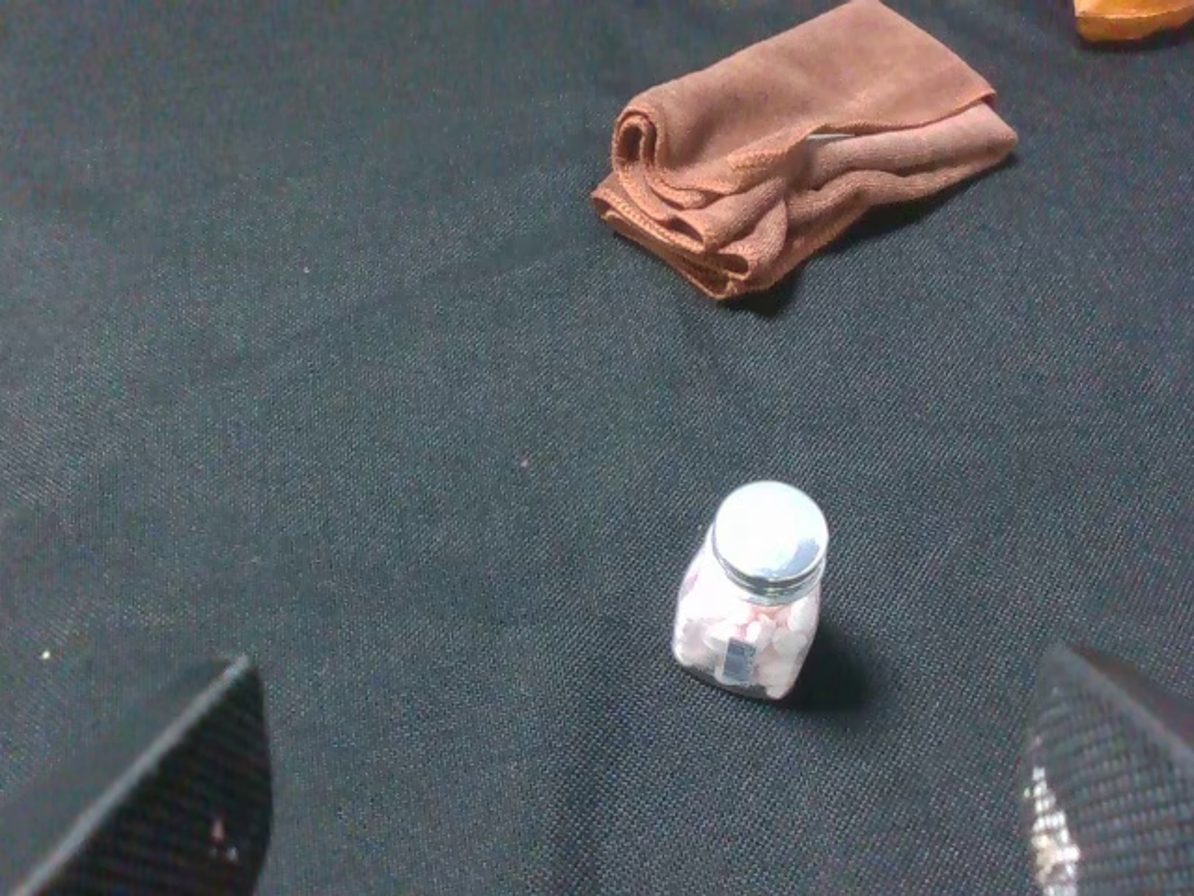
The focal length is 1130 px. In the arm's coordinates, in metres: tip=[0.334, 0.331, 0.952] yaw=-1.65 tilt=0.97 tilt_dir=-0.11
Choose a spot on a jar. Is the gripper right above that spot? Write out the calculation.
Jar: at (749, 605)
Spot straight below the gripper: below the picture
Gap right in the picture ≈ 0.043 m
Gap up in the picture ≈ 0.091 m
Picture right, in the arm's axes = (cos(yaw), sin(yaw)) = (cos(-1.65), sin(-1.65)) = (-0.079, -0.997)
Picture up, in the arm's axes = (-sin(yaw), cos(yaw)) = (0.997, -0.079)
Move = gap right × picture right + gap up × picture up = 0.043 × (-0.079, -0.997) + 0.091 × (0.997, -0.079) = (0.087, -0.050) m
Target = tip + move = (0.334, 0.331) + (0.087, -0.050) = (0.421, 0.281) m
Distance to move = √(0.087² + (-0.050)²) = 0.100 m
Lined up (within 0.02 m)? 0.100 ≥ 0.02, so no
